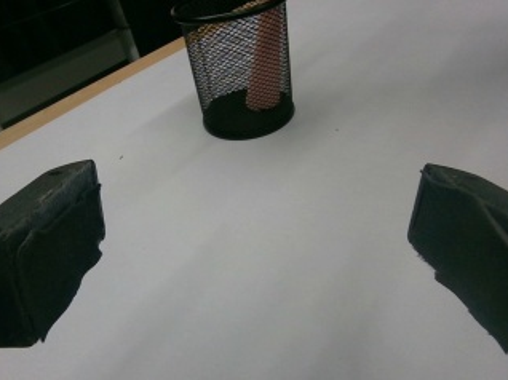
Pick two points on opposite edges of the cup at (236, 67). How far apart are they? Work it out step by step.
Actual size: about 7.6 cm
Edge pixels: (193, 71), (290, 64)
Size in the image = sqrt((290 - 193)^2 + (71 - 64)^2) = 97 px
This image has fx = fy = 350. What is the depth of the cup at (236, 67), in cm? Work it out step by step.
Depth = focal length * actual size / size in the image = 350 * 7.6 / 97 = 27.4 cm
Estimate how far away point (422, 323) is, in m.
0.153
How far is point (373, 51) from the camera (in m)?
0.383
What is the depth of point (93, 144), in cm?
33.4
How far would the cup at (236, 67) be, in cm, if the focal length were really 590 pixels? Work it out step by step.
Depth = focal length * actual size / size in the image = 590 * 7.6 / 97 = 46.2 cm
